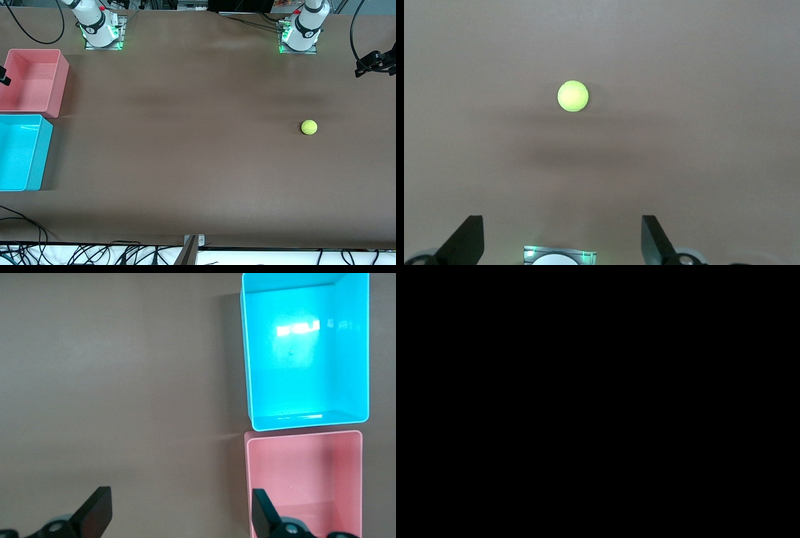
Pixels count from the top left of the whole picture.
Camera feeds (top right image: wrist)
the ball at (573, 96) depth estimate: 56 centimeters.
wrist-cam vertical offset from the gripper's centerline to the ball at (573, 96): 7 centimeters up.
